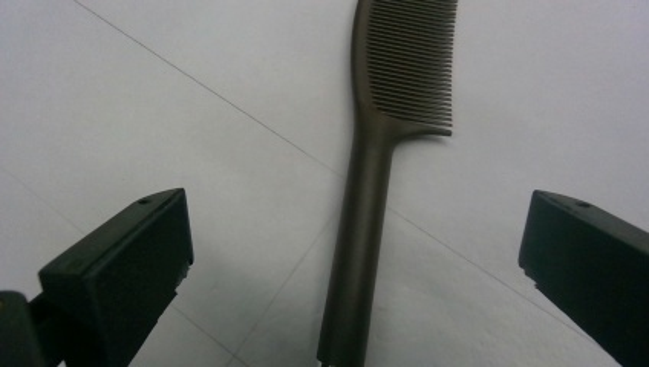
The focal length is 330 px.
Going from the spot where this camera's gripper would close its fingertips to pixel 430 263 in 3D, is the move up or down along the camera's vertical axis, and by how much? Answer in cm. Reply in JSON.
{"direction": "down", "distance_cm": 3.0}

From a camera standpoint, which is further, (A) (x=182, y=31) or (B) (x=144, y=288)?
(A) (x=182, y=31)

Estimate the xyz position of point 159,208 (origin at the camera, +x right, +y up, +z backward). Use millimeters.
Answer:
(-37, -6, -74)

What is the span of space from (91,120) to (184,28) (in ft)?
0.23

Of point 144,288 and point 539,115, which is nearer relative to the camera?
point 144,288

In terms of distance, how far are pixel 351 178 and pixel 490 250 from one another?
7.0cm

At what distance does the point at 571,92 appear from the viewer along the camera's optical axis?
0.534 feet

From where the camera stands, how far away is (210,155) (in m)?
0.16

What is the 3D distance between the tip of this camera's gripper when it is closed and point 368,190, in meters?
0.04

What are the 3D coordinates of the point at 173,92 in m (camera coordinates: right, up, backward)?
(-0.078, 0.047, -0.171)

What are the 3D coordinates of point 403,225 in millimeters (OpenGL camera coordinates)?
(36, -20, -153)

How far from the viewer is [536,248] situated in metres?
0.08

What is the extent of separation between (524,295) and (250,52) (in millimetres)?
175

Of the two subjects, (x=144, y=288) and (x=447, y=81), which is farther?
(x=447, y=81)

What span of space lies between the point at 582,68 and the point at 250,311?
200 mm

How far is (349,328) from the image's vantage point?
0.14 m

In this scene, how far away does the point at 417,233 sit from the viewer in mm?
152

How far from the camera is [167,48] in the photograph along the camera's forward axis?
177mm

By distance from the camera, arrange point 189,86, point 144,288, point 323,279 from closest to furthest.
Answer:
1. point 144,288
2. point 323,279
3. point 189,86

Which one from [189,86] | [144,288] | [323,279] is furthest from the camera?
[189,86]

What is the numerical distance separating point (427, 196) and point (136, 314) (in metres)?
0.13

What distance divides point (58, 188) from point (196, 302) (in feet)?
0.30

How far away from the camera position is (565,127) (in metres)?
0.16

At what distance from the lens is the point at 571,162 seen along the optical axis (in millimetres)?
156

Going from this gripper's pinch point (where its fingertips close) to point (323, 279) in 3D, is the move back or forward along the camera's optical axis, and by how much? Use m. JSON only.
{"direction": "forward", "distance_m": 0.037}

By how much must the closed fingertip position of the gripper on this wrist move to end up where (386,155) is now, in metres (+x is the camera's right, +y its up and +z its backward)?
(0.020, 0.019, -0.041)

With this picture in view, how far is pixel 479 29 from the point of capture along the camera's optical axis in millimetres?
172
